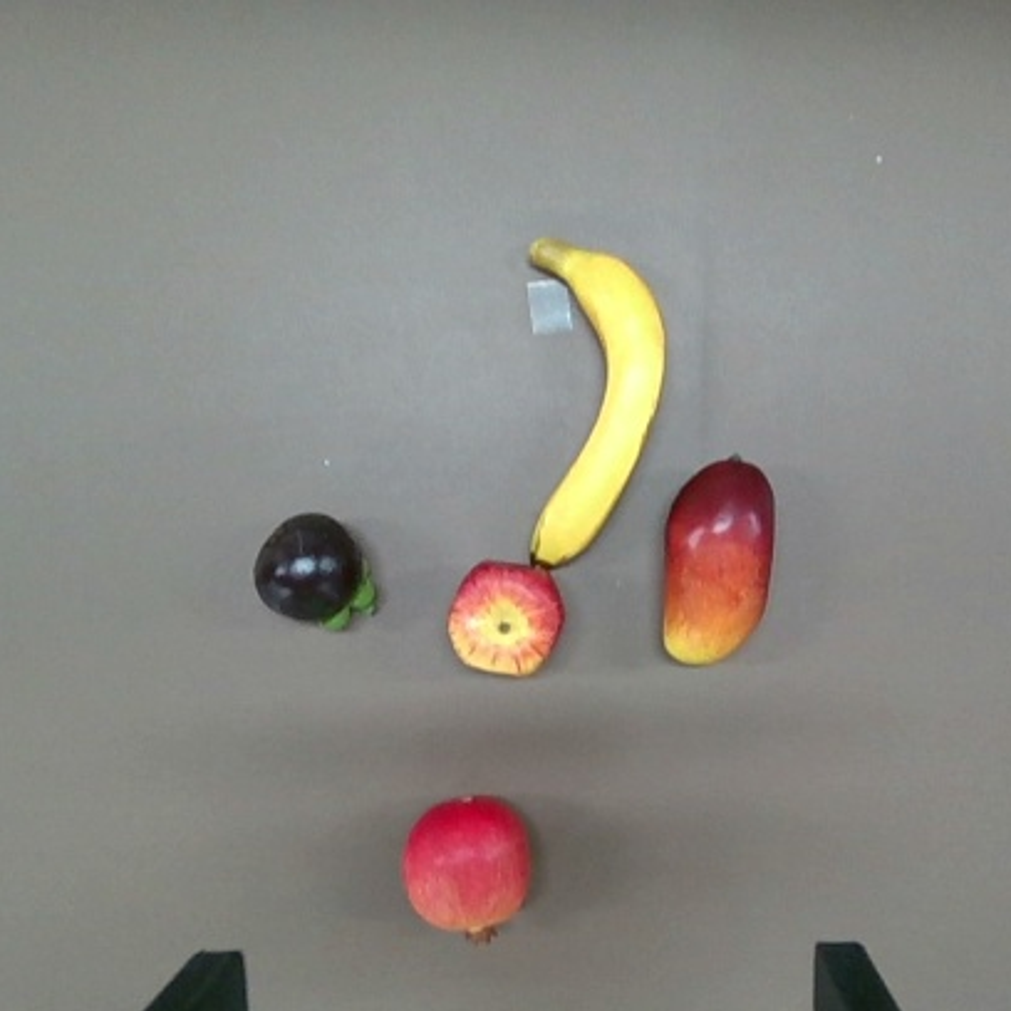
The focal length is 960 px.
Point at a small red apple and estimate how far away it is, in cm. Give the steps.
Location: (504, 620)
Edge pixels: (454, 600), (559, 635)
Size in the image = sqrt((559 - 454)**2 + (635 - 600)**2) = 111 px
Physical size ~ 6.2 cm
Distance = focal length * physical size / size in the image = 960 * 6.2 / 111 = 53.6 cm
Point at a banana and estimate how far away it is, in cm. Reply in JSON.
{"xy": [620, 308], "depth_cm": 54.2}
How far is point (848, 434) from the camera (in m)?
0.59
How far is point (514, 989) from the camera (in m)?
0.62
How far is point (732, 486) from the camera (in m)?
0.54
